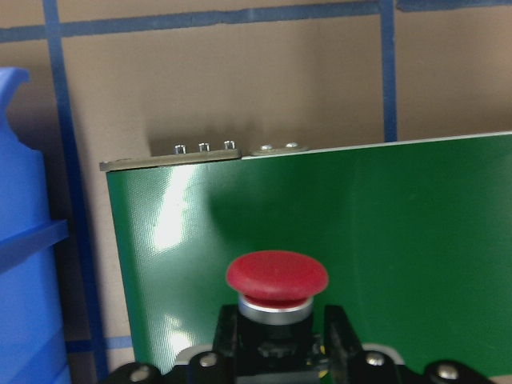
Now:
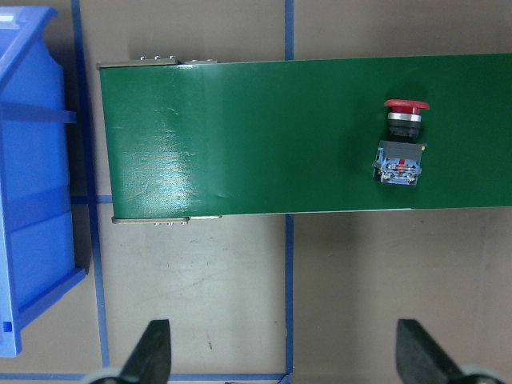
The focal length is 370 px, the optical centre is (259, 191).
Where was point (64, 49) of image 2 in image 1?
[43, 125]
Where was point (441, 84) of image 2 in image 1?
out of view
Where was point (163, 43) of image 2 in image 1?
[197, 107]
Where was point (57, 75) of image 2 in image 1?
[33, 170]
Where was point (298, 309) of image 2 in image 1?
out of view
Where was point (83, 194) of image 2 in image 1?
[85, 338]
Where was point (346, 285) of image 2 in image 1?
out of view
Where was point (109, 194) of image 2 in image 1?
[125, 335]
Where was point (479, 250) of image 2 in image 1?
out of view
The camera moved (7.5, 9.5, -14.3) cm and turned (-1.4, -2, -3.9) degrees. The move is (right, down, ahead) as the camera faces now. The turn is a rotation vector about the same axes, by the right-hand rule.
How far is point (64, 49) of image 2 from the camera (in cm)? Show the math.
Match in image 1: (43, 125)
Lens distortion: small
Without the rotation = (43, 125) rotated by (1.4, 2, 3.9) degrees = (64, 103)
Parallax in y = 103 - 49 = 54 px
Pixels from centre = 103 - 191 = -88 px
Depth = (focal length * move down - pixels from centre * move ahead) / parallax = (370 * 9.5 - (-88) * (-14.3)) / 54 = (3515 - 1258.4) / 54 = 2256.6 / 54 = 41.8 cm
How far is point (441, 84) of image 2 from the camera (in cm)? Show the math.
Match in image 1: out of view, so can't triangulate
Estimated depth: about 34.7 cm
